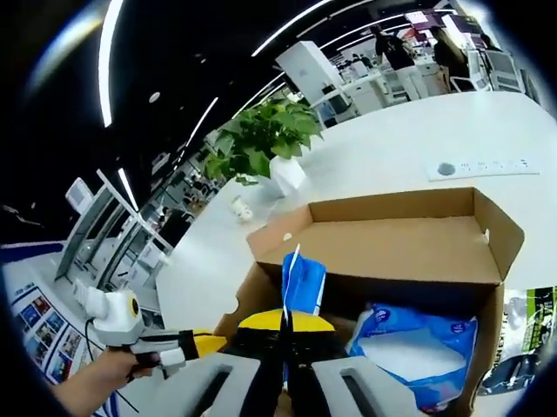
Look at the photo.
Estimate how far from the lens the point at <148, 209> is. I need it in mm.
4724 millimeters.
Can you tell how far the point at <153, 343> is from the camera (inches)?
Its depth is about 5.9 inches.
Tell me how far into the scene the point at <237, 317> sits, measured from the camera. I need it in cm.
Looks like 23.0 centimeters.
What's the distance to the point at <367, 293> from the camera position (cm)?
I'd say 15.8 centimeters.
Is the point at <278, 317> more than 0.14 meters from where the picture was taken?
No.
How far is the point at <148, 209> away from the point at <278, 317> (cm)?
641.6 centimeters or so.
